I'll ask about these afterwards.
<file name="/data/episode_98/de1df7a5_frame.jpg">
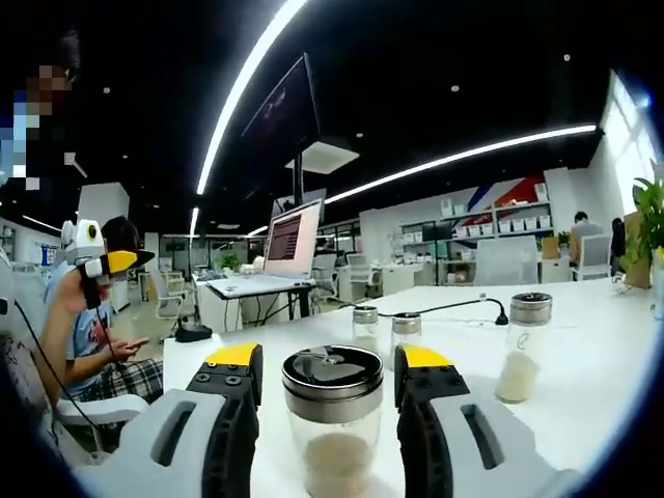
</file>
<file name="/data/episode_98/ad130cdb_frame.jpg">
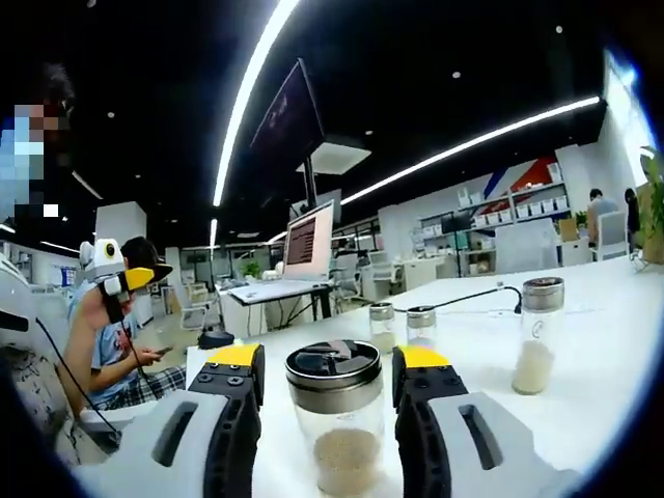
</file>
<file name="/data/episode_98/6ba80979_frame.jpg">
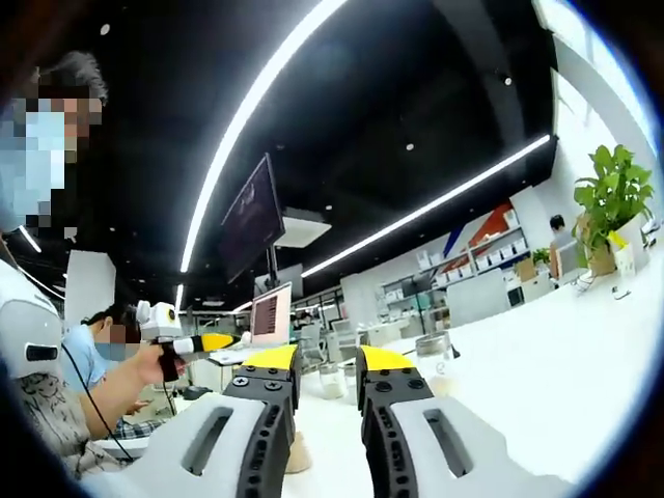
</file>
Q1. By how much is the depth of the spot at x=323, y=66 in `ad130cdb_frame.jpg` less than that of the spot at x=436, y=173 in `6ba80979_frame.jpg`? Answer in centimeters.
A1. 147.2 centimetres

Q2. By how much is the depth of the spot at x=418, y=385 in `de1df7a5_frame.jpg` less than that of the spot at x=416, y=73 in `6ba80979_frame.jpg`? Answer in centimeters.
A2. 154.2 centimetres

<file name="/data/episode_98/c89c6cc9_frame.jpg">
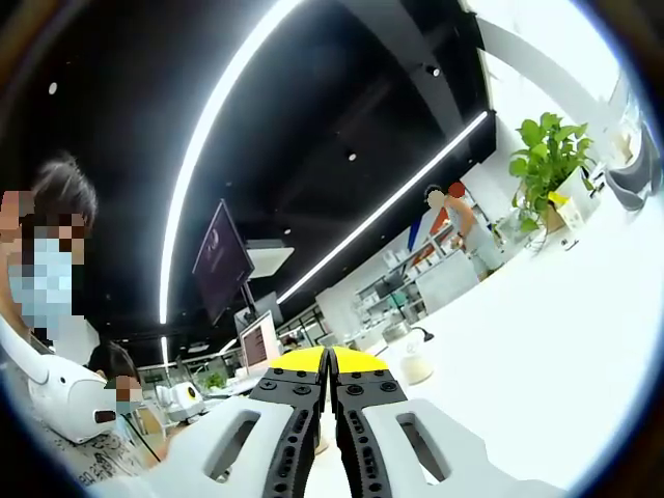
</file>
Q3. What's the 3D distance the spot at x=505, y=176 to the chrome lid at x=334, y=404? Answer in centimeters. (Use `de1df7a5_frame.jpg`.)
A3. approximately 570.2 centimetres

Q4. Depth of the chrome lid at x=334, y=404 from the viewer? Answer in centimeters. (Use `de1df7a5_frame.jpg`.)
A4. approximately 8.5 centimetres

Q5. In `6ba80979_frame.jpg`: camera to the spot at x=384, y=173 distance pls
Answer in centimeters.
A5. approximately 307.8 centimetres

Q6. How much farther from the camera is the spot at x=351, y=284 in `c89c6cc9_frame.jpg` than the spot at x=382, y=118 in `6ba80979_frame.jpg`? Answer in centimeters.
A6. 334.6 centimetres

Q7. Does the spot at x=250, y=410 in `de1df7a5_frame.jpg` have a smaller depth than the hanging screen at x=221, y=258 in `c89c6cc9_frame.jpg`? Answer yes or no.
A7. yes

